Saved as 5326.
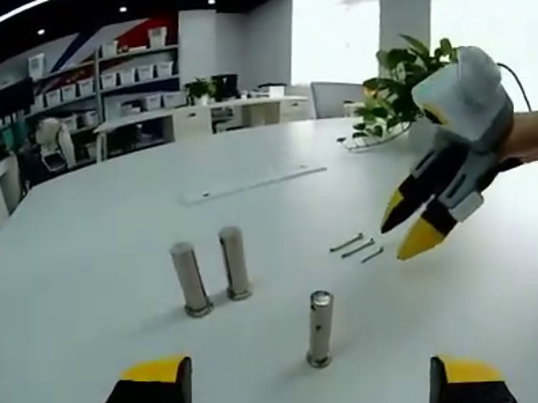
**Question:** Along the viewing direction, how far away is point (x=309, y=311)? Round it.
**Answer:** 0.2 m

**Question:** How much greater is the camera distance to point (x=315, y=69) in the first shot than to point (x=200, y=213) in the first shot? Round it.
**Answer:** 3.3 m

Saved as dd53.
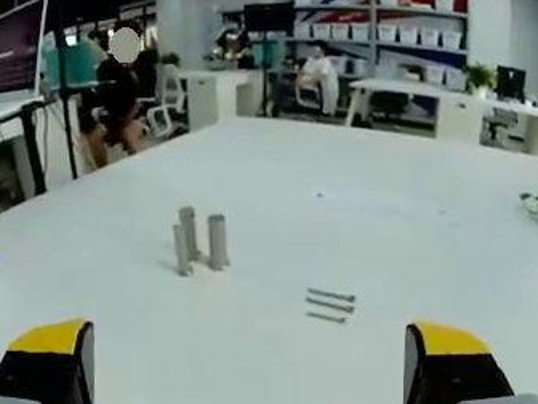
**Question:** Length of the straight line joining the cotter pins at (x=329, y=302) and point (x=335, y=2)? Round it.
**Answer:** 5.6 m

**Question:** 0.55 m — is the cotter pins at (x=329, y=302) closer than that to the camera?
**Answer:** yes

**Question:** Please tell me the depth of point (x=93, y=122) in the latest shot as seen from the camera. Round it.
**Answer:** 2.2 m

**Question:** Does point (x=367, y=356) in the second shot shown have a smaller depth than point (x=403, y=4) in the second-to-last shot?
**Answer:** yes

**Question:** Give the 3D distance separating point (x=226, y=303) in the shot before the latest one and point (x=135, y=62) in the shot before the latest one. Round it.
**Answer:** 5.4 m

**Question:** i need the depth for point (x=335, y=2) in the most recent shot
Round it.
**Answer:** 4.7 m

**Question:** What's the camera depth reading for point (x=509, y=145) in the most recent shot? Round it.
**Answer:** 3.2 m

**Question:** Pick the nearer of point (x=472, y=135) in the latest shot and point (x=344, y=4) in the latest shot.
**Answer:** point (x=472, y=135) in the latest shot

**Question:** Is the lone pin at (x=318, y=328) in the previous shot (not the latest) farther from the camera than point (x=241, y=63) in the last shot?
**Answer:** no

